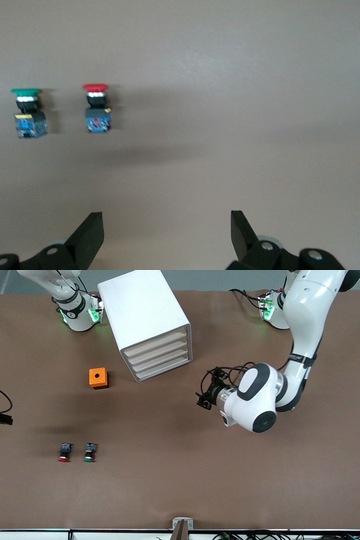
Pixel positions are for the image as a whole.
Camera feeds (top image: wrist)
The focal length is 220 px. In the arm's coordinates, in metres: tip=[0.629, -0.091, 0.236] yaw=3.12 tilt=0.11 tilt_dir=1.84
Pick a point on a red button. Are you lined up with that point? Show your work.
Red button: at (97, 110)
Where the gripper would land: (169, 139)
Error right in the picture ≈ -0.114 m
Error up in the picture ≈ 0.060 m
Picture right, in the arm's axes = (cos(yaw), sin(yaw)) = (cos(3.12), sin(3.12)) = (-1.000, 0.022)
Picture up, in the arm's axes = (-sin(yaw), cos(yaw)) = (-0.022, -1.000)
Move = error right * picture right + error up * picture up = -0.114 * (-1.000, 0.022) + 0.060 * (-0.022, -1.000) = (0.113, -0.063) m
New position = tip + move = (0.629, -0.091) + (0.113, -0.063) = (0.742, -0.154) m
Distance to move = sqrt(0.113^2 + (-0.063)^2) = 0.129 m
Lined up (within 0.02 m)? 0.129 >= 0.02, so no
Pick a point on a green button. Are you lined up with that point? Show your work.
Green button: at (27, 113)
Where the gripper would land: (169, 139)
Error right in the picture ≈ -0.224 m
Error up in the picture ≈ 0.057 m
Picture right, in the arm's axes = (cos(yaw), sin(yaw)) = (cos(3.12), sin(3.12)) = (-1.000, 0.022)
Picture up, in the arm's axes = (-sin(yaw), cos(yaw)) = (-0.022, -1.000)
Move = error right * picture right + error up * picture up = -0.224 * (-1.000, 0.022) + 0.057 * (-0.022, -1.000) = (0.223, -0.062) m
New position = tip + move = (0.629, -0.091) + (0.223, -0.062) = (0.852, -0.153) m
Distance to move = sqrt(0.223^2 + (-0.062)^2) = 0.231 m
Lined up (within 0.02 m)? 0.231 >= 0.02, so no
